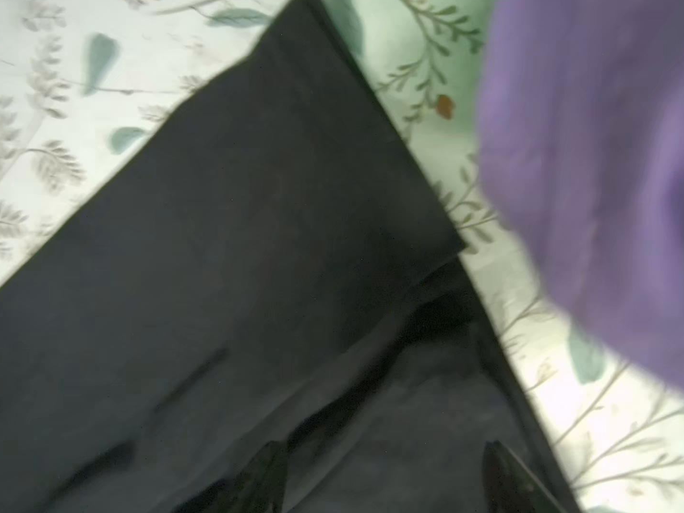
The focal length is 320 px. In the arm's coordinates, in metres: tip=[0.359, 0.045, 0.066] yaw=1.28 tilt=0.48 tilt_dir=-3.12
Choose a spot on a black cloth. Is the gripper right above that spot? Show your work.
Black cloth: pixel (240, 244)
Going straight down, the gripper lands at: (402, 391)
Error right in the picture ~ -0.079 m
Error up in the picture ~ 0.064 m
Picture right, in the arm's axes = (cos(yaw), sin(yaw)) = (cos(1.28), sin(1.28)) = (0.287, 0.958)
Picture up, in the arm's axes = (-sin(yaw), cos(yaw)) = (-0.958, 0.287)
Move = error right * picture right + error up * picture up = -0.079 * (0.287, 0.958) + 0.064 * (-0.958, 0.287) = (-0.084, -0.057) m
Goal = tip + move = (0.359, 0.045) + (-0.084, -0.057) = (0.275, -0.012) m
Length of the move = sqrt((-0.084)**2 + (-0.057)**2) = 0.102 m
Lined up (within 0.02 m)? 0.102 >= 0.02, so no
